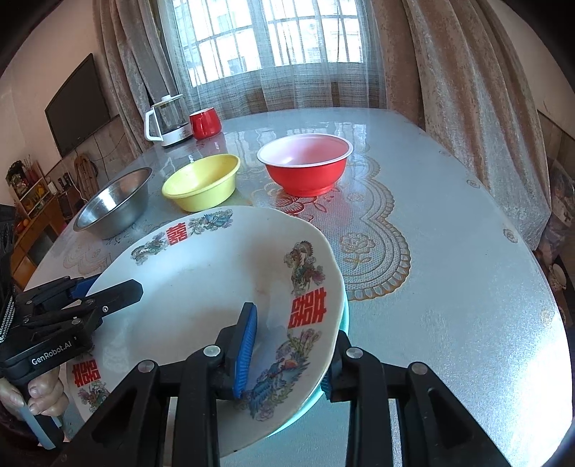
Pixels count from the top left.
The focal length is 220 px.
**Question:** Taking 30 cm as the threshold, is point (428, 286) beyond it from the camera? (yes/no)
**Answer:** no

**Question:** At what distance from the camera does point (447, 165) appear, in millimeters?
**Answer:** 292

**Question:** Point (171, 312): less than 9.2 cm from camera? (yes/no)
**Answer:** no

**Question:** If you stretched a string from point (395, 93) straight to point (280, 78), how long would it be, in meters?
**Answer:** 0.524

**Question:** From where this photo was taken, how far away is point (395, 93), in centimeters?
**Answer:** 64.3

